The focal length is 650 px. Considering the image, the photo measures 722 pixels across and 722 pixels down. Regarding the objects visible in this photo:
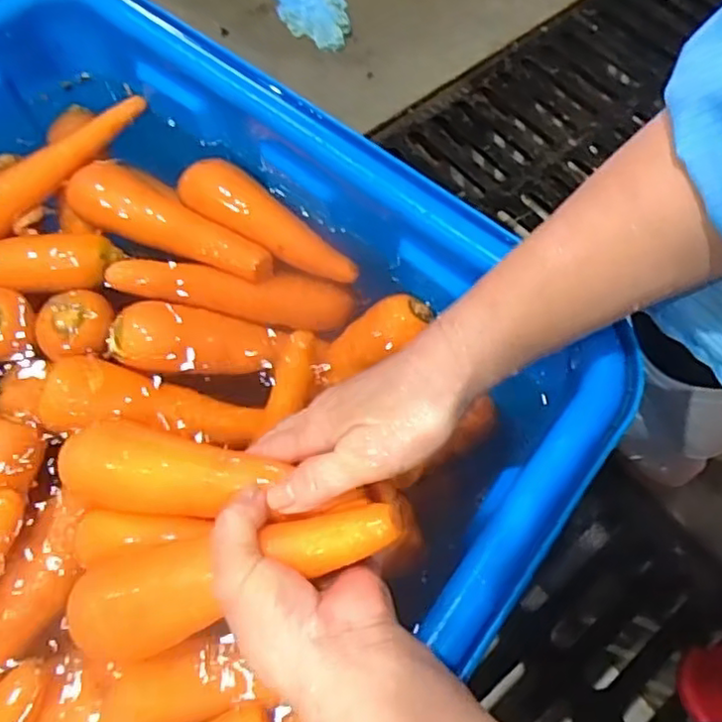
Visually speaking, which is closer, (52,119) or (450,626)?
(450,626)

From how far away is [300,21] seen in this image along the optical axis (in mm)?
1064

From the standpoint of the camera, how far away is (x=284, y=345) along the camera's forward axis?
1.471 ft

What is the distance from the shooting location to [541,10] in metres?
1.092

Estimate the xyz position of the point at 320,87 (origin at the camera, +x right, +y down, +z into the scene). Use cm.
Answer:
(-6.2, -42.4, 101.1)

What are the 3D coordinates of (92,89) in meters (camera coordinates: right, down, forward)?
(-0.225, -0.228, 0.548)

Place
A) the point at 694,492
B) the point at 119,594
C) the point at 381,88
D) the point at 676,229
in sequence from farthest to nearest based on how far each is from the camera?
1. the point at 381,88
2. the point at 694,492
3. the point at 119,594
4. the point at 676,229

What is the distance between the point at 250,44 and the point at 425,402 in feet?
3.040

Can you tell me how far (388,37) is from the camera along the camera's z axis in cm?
105.3

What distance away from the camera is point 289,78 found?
3.371 ft

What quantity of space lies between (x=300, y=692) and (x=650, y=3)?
125.1 centimetres

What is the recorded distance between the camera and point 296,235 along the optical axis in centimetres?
47.9

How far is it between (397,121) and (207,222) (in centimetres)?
58.7

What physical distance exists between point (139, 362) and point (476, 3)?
3.062ft

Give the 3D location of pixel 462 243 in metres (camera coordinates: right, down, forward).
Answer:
(0.061, -0.070, 0.389)

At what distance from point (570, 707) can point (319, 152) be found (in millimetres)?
589

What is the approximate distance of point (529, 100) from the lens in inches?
40.29

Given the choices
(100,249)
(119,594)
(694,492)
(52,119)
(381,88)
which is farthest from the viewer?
(381,88)

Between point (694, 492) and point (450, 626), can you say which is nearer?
point (450, 626)

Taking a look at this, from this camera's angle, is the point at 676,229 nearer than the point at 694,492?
Yes

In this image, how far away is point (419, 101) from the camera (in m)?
1.000

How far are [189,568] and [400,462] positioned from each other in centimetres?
11.7

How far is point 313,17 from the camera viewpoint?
41.95 inches
